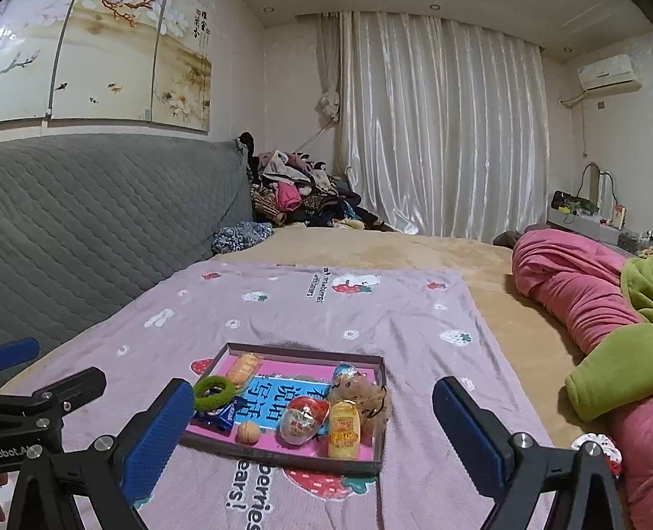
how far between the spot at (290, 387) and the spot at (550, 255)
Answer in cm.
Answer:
80.8 cm
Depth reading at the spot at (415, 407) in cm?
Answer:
40.4 cm
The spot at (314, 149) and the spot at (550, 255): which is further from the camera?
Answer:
The spot at (314, 149)
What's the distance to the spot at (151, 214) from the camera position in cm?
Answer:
94.0 cm
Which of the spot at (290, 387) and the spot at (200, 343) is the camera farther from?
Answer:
The spot at (200, 343)
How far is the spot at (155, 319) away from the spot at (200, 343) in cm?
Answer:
18.6 cm
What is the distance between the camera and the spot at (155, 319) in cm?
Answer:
63.9 cm
